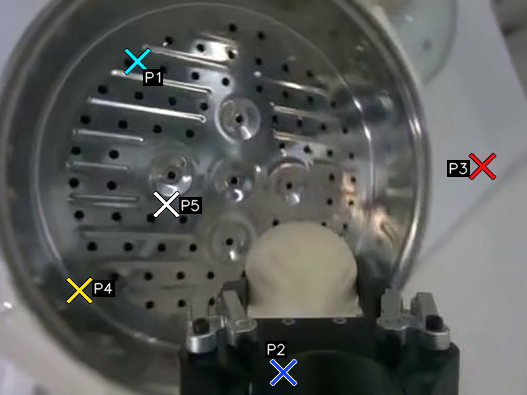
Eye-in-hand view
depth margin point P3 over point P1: 330mm
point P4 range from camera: 265mm
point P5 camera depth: 283mm
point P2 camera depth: 130mm
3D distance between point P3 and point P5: 569mm
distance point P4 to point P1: 174mm
